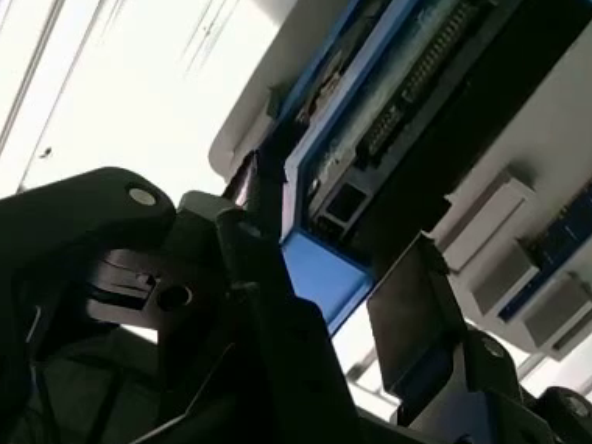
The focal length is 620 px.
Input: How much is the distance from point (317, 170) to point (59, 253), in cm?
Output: ~7.5 cm
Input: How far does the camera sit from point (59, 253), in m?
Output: It's roughly 0.085 m from the lens.
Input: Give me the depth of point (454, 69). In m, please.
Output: 0.119 m or so.
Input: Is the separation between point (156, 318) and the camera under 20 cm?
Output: yes
